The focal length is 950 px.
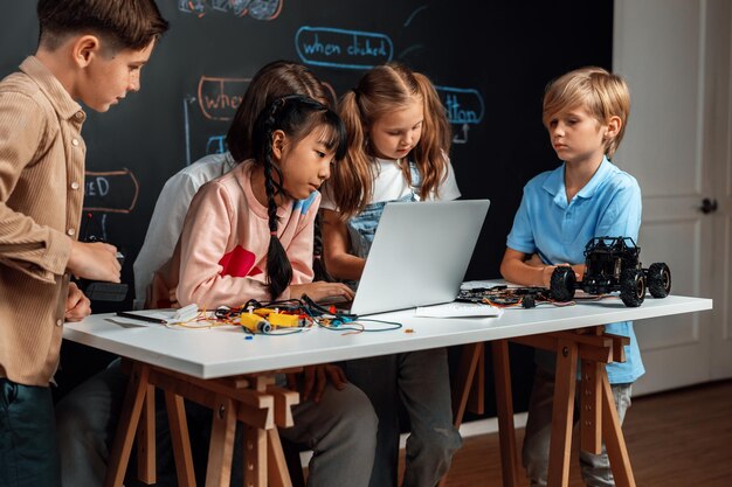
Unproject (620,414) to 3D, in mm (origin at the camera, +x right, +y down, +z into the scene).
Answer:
(677, 455, 2523)

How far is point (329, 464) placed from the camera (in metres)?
2.08

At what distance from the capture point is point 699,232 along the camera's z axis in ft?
15.1

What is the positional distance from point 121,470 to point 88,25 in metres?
0.93

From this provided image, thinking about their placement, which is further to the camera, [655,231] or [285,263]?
[655,231]

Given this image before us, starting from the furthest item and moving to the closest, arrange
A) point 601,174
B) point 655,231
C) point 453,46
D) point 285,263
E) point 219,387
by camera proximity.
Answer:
point 655,231
point 453,46
point 601,174
point 285,263
point 219,387

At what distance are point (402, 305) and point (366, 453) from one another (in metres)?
0.34

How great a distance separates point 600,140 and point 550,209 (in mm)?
230

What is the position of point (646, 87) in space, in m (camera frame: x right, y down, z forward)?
(1.29, -0.72, 4.37)

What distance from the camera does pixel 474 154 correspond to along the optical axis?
3.81 meters

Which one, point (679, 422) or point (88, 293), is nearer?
point (88, 293)

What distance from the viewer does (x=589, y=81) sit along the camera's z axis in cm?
258

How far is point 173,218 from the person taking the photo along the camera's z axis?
2.64m

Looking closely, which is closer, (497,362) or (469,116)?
(497,362)

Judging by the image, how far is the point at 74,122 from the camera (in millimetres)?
1813

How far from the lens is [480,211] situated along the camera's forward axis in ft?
7.16

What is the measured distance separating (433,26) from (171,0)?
3.64 ft

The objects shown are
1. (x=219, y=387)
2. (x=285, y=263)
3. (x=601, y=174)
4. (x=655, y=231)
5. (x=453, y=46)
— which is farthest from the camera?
(x=655, y=231)

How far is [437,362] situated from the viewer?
245 centimetres

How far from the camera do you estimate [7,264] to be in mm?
1699

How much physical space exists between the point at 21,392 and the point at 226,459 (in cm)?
40

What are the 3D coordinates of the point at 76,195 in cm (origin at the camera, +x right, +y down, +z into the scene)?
(-56, -9, 182)

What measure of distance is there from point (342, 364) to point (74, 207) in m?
1.02
